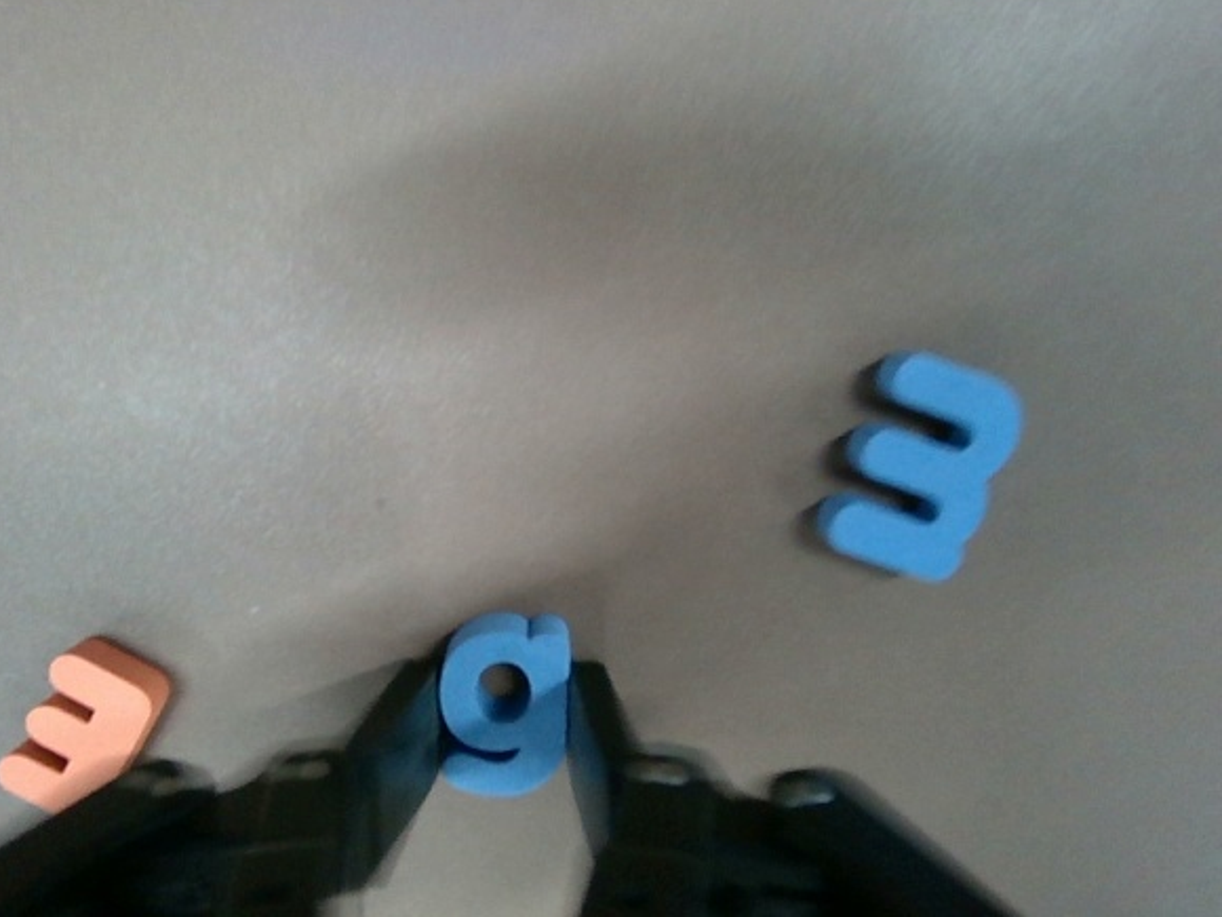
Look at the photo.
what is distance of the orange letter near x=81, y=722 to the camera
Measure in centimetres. That's 15.2 cm.
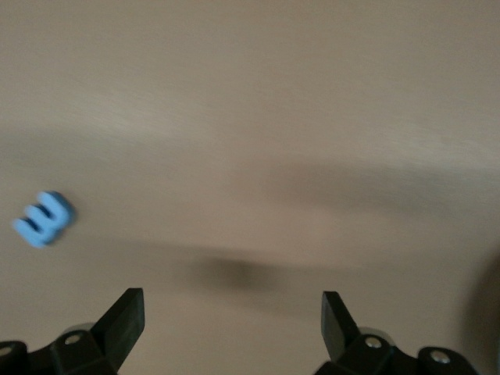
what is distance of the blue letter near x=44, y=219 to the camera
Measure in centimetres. That's 20.6 cm.
